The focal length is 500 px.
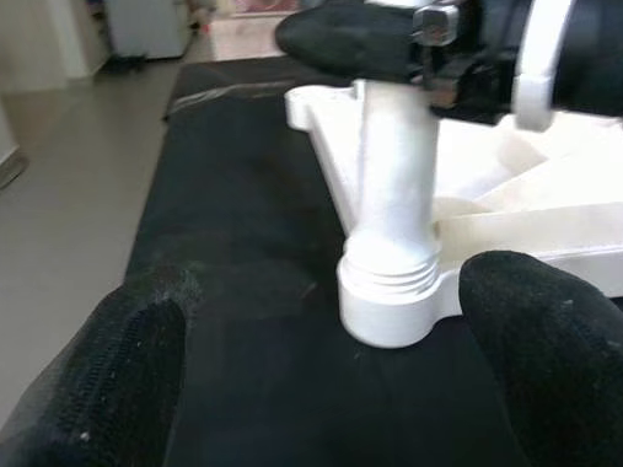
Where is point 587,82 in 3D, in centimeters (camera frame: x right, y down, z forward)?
(9.2, -5.0, 16.7)

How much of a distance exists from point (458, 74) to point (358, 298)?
0.14m

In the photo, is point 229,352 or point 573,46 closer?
point 573,46

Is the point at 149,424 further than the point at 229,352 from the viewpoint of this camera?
No

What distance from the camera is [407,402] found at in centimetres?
25.9

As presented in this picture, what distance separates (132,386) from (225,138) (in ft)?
1.68

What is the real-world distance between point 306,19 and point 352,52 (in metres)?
0.02

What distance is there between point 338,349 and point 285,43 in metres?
0.17

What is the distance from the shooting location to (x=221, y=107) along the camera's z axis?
644 mm

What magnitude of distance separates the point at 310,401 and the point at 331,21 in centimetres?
18.3

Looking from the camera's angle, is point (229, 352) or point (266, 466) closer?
point (266, 466)

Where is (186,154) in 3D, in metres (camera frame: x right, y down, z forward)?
(-0.133, -0.084, 0.528)

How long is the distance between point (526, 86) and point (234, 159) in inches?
14.75

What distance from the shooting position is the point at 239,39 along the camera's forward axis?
1223 mm

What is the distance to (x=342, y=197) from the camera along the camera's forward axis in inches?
15.03

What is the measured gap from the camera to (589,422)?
2.67 inches

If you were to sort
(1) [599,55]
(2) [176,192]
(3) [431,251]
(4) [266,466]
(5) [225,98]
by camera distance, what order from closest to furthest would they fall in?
1. (1) [599,55]
2. (4) [266,466]
3. (3) [431,251]
4. (2) [176,192]
5. (5) [225,98]

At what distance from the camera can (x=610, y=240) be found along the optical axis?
0.968 feet

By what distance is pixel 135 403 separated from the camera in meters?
0.07

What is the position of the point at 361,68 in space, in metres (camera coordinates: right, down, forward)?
(0.020, -0.067, 0.202)

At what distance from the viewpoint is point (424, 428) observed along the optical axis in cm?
24.7

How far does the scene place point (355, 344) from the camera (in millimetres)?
293

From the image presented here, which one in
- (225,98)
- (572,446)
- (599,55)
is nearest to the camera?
(572,446)
